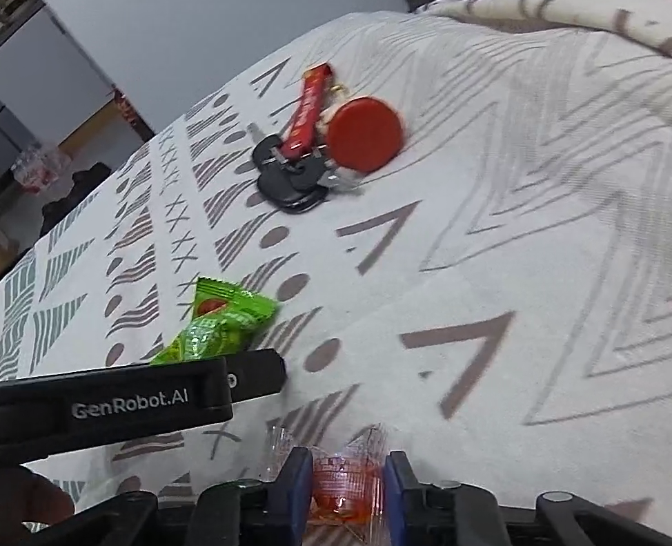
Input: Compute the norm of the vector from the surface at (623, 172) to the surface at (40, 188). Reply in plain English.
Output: Just about 2.631 metres.
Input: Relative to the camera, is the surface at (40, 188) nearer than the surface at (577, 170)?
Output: No.
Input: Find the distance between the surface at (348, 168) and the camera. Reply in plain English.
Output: The surface at (348, 168) sits about 0.280 metres away.
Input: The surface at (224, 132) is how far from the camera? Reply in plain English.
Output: 0.401 metres or so.
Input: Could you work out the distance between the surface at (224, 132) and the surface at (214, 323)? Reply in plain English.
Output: Somewhere around 0.222 metres.
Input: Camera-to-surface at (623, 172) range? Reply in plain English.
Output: Somewhere near 0.165 metres.
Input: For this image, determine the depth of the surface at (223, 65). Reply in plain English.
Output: Roughly 1.332 metres.
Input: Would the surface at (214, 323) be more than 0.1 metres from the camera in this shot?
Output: Yes.
